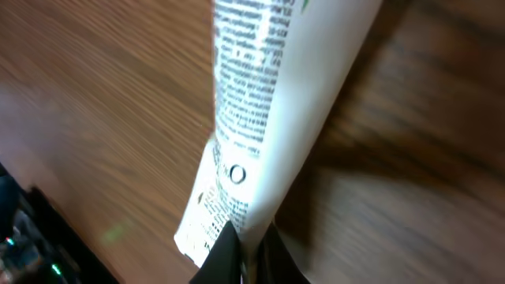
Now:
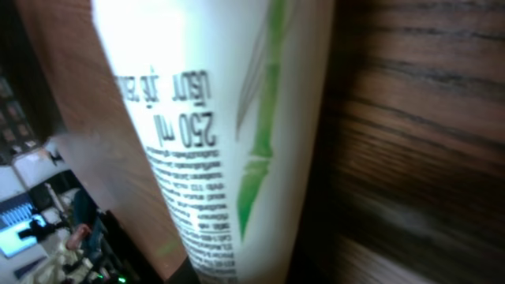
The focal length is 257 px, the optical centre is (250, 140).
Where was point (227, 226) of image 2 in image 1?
moved
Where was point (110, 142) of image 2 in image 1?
[81, 120]
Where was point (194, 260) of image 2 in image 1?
on the gripper
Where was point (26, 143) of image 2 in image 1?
out of view
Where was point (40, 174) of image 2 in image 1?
out of view
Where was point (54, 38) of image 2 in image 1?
out of view
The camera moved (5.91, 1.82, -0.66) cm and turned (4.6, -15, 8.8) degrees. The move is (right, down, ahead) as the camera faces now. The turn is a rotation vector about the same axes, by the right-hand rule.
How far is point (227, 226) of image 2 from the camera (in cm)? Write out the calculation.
In image 1: it moved, so can't triangulate
Depth by eye ≈ 6.1 cm
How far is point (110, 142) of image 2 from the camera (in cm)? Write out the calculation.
In image 1: (81, 120)
Lens distortion: small
Corrected for the turn = (81, 120) rotated by (-4.6, 15, -8.8) degrees = (165, 160)
Parallax in x = 165 - 110 = 55 px
Pixels from centre = 165 - 250 = -85 px
Depth = (focal length * move right - pixels from centre * move ahead) / parallax = (257 * 5.91 - (-85) * (-0.66)) / 55 = (1518.87 - 56.1) / 55 = 1462.77 / 55 = 26.6 cm
